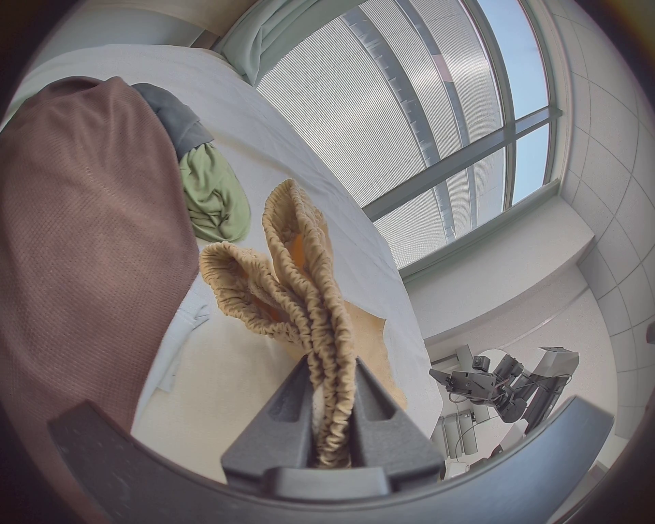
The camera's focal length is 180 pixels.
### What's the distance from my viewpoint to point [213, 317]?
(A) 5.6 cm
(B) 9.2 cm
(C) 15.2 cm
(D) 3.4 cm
C

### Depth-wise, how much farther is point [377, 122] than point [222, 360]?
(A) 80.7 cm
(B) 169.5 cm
A

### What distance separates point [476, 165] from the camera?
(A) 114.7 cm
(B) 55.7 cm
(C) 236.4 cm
A

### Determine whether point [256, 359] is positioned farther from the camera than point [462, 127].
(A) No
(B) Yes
A

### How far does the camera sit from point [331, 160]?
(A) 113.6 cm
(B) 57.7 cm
A

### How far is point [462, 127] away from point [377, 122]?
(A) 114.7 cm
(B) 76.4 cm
B

